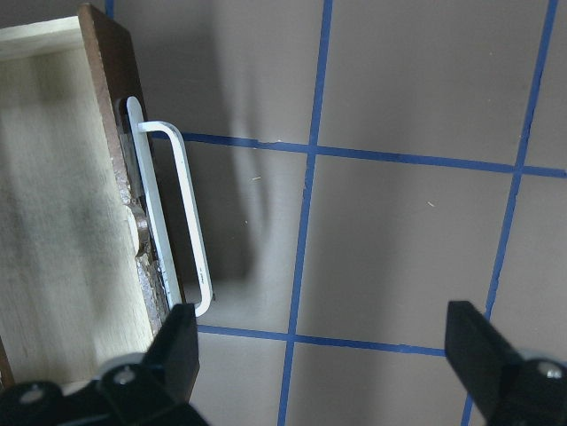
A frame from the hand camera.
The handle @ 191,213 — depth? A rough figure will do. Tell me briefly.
The handle @ 191,213 lies at roughly 337 mm from the camera.
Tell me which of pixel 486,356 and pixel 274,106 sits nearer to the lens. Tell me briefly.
Depth-wise, of pixel 486,356 and pixel 274,106, the nearer is pixel 486,356.
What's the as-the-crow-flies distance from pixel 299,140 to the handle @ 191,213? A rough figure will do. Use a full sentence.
A straight line from pixel 299,140 to the handle @ 191,213 would be 184 mm long.
